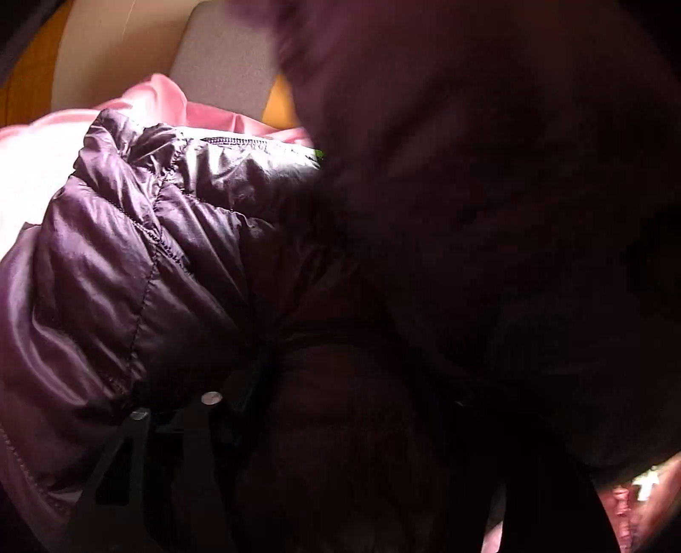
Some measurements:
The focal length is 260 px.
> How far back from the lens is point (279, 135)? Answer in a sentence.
From the lens, point (279, 135) is about 28.7 inches away.
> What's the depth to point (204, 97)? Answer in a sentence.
The estimated depth of point (204, 97) from the camera is 24.5 inches.
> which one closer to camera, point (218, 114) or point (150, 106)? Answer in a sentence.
Comparing point (218, 114) and point (150, 106), the smaller distance from the camera belongs to point (150, 106).
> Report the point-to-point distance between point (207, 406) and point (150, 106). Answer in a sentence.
The segment joining point (207, 406) and point (150, 106) has a length of 31.5 inches.
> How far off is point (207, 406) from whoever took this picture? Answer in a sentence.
As far as I can tell, point (207, 406) is 2.8 inches from the camera.
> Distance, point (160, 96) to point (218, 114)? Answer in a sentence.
Taking depth into account, point (160, 96) and point (218, 114) are 8.8 inches apart.
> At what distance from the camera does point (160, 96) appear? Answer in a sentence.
The estimated depth of point (160, 96) from the camera is 18.8 inches.
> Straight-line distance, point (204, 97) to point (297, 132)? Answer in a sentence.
Point (204, 97) and point (297, 132) sit about 14.3 inches from each other.
